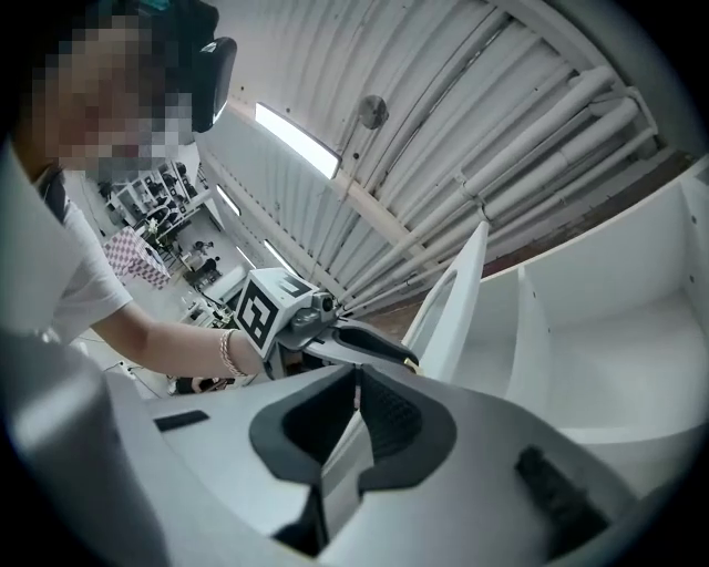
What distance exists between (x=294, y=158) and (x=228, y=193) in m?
2.913

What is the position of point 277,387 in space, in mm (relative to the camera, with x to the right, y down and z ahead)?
(-37, 48, 67)

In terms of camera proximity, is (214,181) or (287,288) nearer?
(287,288)

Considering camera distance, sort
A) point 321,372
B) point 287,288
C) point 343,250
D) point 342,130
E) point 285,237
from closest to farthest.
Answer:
point 321,372
point 287,288
point 342,130
point 343,250
point 285,237

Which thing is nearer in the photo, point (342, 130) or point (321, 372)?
point (321, 372)

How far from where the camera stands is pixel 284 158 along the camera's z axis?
5.923 feet

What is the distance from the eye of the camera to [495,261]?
842 mm

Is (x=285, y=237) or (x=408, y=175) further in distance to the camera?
(x=285, y=237)

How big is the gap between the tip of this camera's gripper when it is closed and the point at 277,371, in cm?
8.6

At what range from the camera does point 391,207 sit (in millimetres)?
1500

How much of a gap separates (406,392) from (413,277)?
4.631 feet

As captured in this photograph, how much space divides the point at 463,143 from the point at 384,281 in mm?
1309

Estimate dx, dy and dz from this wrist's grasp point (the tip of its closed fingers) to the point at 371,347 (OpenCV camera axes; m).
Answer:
(0.025, 0.024, 0.089)

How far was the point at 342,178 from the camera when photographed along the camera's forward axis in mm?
1416

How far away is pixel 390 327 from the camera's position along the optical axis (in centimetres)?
142.2

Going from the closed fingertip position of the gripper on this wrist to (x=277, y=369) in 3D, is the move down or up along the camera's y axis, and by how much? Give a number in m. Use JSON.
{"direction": "down", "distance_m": 0.030}

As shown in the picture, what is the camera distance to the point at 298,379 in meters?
0.079

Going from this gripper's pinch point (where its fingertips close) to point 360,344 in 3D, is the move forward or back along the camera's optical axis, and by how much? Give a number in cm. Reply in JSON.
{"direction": "forward", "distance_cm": 9.5}

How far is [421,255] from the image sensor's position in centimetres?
118.5

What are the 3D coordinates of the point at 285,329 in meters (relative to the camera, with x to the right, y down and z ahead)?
(-0.071, 0.045, 0.156)

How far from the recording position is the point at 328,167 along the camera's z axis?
44.03 inches

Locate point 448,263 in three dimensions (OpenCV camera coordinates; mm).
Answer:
(631, -145, 1068)

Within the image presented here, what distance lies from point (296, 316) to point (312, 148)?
142.0cm

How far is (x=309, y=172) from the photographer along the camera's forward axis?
1757mm

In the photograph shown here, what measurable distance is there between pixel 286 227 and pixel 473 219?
3118 mm

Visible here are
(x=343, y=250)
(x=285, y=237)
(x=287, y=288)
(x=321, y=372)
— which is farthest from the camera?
(x=285, y=237)

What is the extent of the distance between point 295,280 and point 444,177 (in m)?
1.348
